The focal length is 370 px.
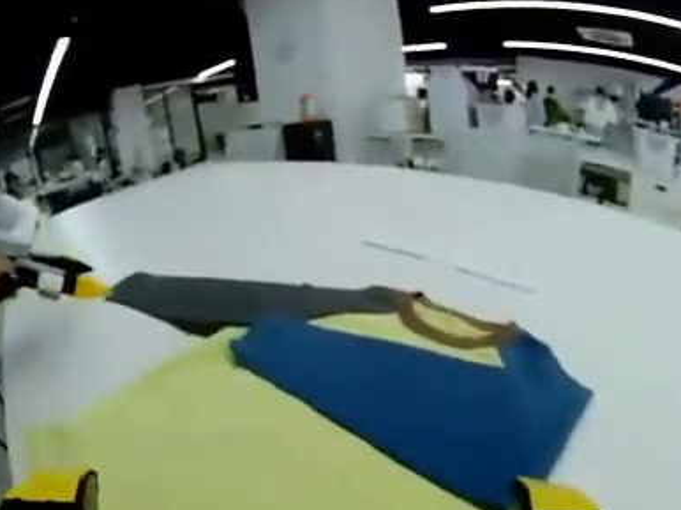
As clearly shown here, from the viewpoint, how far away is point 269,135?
184.6cm

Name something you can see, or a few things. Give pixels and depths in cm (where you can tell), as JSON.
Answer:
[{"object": "white table", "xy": [628, 330]}, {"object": "garment", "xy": [329, 420], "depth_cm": 27.1}, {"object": "blue sleeve", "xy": [415, 394], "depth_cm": 28.7}]

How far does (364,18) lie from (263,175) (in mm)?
2690

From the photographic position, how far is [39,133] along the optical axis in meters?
3.755

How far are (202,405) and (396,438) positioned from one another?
0.167 meters

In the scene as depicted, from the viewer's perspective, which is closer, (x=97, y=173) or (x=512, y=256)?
(x=512, y=256)

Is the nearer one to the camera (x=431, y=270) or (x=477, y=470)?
(x=477, y=470)

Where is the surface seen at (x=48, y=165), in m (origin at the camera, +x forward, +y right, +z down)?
(3.937, -3.928, -1.423)

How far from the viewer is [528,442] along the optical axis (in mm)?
229

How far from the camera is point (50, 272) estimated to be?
364 mm

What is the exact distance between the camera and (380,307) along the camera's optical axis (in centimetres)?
42.1

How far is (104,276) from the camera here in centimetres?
59.7

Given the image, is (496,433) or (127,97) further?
(127,97)

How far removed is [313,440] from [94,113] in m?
5.703

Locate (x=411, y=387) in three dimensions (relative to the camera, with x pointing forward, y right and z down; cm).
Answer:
(29.5, 6.1, 10.8)

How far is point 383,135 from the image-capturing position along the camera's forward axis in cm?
294.0

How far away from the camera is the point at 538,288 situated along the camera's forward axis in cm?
44.2

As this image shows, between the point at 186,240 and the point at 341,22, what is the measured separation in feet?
9.836
